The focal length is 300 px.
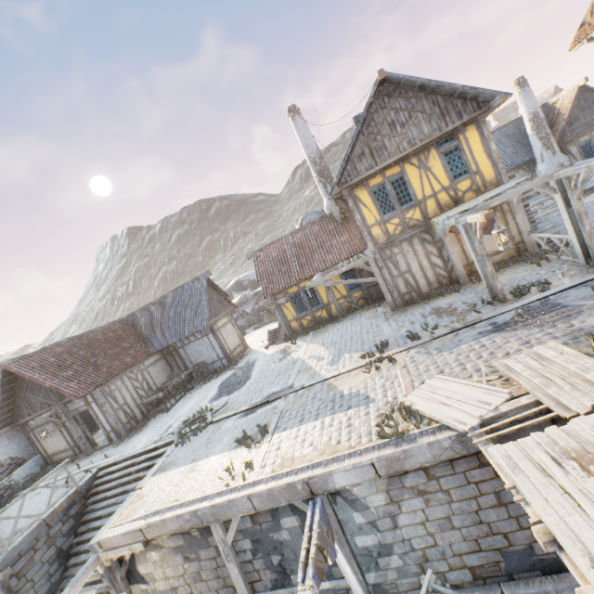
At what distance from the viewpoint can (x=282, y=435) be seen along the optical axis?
8.20 m

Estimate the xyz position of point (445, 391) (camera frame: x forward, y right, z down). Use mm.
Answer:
(6430, 3225, 2039)

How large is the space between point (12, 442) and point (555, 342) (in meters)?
23.8

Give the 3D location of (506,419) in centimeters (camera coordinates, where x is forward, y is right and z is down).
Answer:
(512, 361, 211)

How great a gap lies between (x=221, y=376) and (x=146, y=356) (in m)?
4.87

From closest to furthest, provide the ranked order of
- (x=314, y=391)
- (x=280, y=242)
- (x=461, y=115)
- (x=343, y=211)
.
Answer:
1. (x=314, y=391)
2. (x=461, y=115)
3. (x=343, y=211)
4. (x=280, y=242)

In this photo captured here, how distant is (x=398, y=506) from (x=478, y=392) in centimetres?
278

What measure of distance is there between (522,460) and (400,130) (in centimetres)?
1184

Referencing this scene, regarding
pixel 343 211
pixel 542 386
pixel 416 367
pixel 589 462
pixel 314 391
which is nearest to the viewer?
pixel 589 462

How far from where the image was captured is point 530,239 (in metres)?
11.7

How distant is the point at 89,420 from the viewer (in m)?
19.3

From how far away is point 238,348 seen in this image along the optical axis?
2048 centimetres

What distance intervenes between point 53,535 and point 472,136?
21.6 metres

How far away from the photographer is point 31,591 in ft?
31.4

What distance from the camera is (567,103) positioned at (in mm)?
19312

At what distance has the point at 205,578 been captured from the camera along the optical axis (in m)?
7.22

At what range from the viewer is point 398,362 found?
8.96 m

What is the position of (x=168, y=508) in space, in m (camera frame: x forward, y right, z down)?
(7.43, -3.22, 5.28)

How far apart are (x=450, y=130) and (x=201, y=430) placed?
14.9 m

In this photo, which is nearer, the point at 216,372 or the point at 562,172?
the point at 562,172

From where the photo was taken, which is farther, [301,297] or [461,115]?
[301,297]

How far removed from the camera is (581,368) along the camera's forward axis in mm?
5113

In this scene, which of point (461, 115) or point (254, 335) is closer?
point (461, 115)
